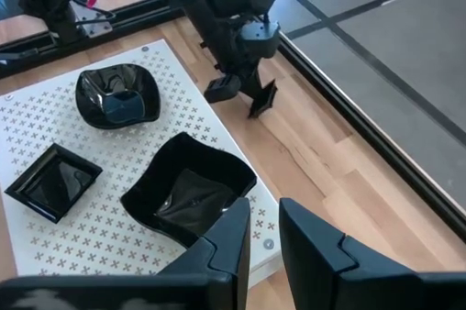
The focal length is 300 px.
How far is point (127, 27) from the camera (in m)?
0.634
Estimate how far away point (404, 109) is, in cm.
165.0
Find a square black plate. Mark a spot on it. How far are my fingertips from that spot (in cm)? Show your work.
Where the fingertips would meet: pixel (271, 213), depth ≈ 10.9 cm
Square black plate: pixel (53, 182), depth ≈ 28.4 cm
Ahead = object depth − fingertip depth = 28.4 − 10.9 = 17.5 cm
Right of the fingertips ≈ -19.1 cm
Down from the fingertips ≈ 0.1 cm
Straight-line distance = √(ahead² + right² + down²) = √(17.5² + (-19.1)² + 0.1²) = 25.9 cm
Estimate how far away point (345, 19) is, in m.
2.057
